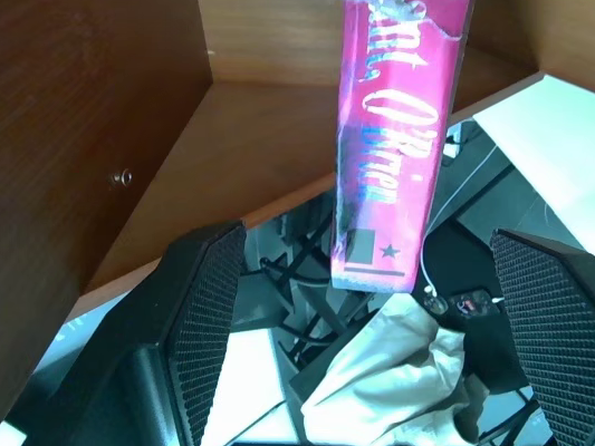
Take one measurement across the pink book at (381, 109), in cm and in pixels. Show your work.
Actual size: about 2.8 cm
Edges: (340, 102), (445, 120)
Size in pixels = sqrt((445 - 340)^2 + (120 - 102)^2) = 107 px
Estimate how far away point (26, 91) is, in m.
0.133
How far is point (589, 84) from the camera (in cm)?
28.7
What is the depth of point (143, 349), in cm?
6.1
